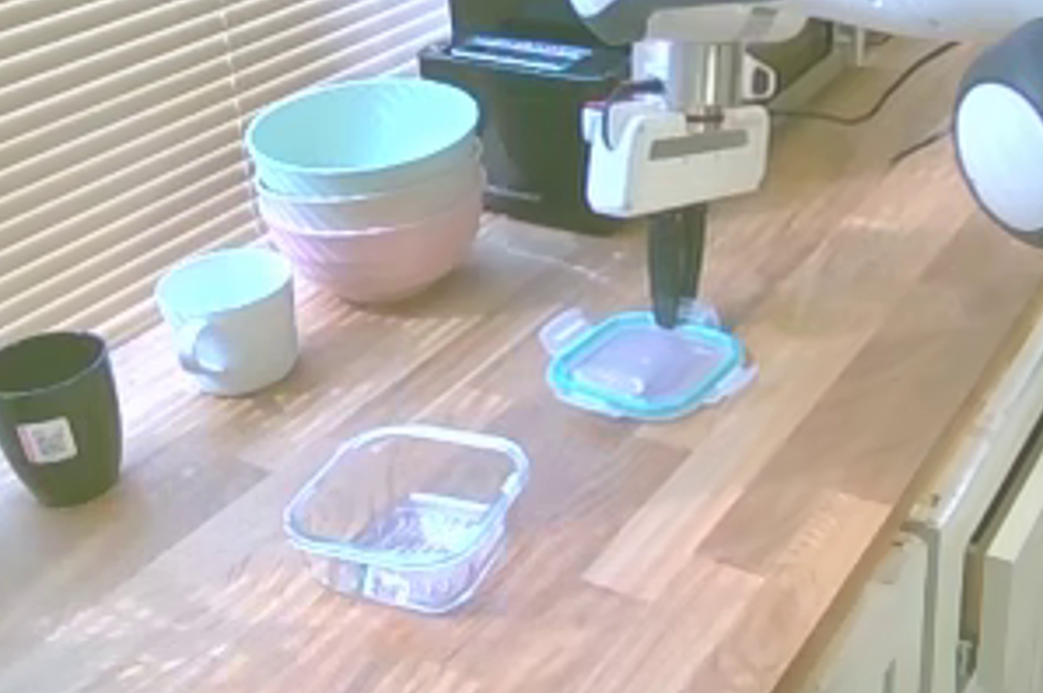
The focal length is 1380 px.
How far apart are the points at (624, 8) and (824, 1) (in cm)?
16.4
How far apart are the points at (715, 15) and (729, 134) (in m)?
0.188
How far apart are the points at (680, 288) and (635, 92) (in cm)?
16.7
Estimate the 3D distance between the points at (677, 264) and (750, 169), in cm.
10.9
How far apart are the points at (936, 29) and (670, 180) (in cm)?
33.3
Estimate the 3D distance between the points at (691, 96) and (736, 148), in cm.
9.6
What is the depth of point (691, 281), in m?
1.085
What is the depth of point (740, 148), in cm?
109.6
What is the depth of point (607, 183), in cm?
98.5
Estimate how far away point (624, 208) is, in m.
0.989
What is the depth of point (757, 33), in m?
0.936
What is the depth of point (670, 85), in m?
1.010
